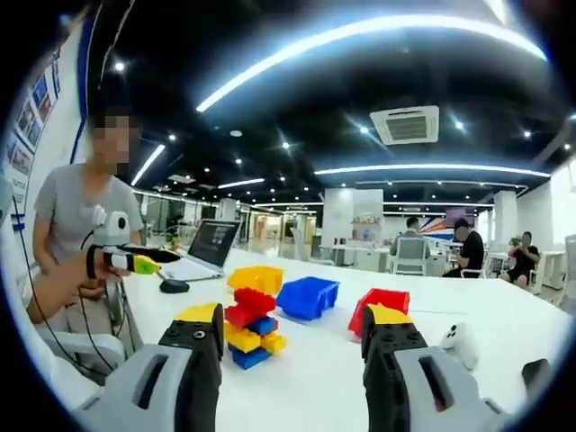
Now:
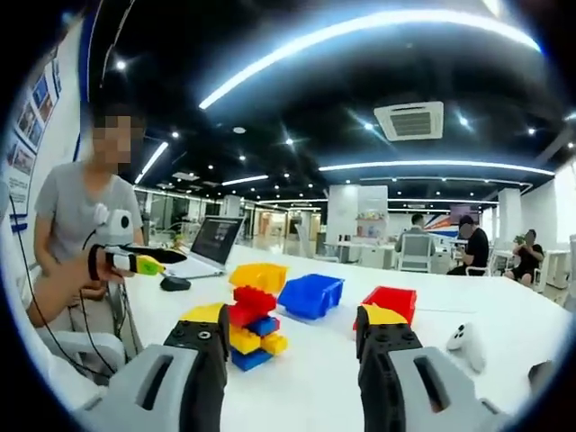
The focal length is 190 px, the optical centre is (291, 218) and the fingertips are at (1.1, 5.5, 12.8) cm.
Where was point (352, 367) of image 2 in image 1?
[349, 366]
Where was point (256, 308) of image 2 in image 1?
[256, 309]
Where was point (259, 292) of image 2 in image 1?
[259, 293]
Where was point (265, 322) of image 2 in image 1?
[265, 322]
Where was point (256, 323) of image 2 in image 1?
[256, 323]
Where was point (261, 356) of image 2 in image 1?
[261, 355]
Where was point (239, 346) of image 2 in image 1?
[240, 345]
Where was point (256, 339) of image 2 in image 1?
[256, 338]
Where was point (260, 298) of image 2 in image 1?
[260, 299]
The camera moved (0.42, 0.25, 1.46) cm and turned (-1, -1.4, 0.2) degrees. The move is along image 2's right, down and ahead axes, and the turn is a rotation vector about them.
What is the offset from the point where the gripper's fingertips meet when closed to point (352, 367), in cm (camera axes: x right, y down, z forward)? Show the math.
Same point in image 1: (349, 366)
Lens distortion: too large to triangulate
Depth ≈ 22.3 cm
Right of the camera ≈ 9.7 cm
Down from the camera ≈ 24.0 cm
Offset = (right, down, depth) - fingertips = (9.7, 24.0, 22.3) - (1.1, 5.5, 12.8) = (8.6, 18.5, 9.5) cm
Is that point where the fingertips would close? no
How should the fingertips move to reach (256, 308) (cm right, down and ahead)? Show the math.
Same point in image 1: (256, 309)
Lens distortion: small
Corrected for the turn = (256, 309) rotated by (1, 1.4, -0.2) degrees = (261, 305)
Parallax in x = 261 - 256 = 5 px, too small to triangulate
Depth ≈ 24.2 cm
Right of the camera ≈ -4.9 cm
Down from the camera ≈ 12.6 cm
Offset = (right, down, depth) - fingertips = (-4.9, 12.6, 24.2) - (1.1, 5.5, 12.8) = (-6.0, 7.1, 11.4) cm
Is that point where the fingertips would close? no
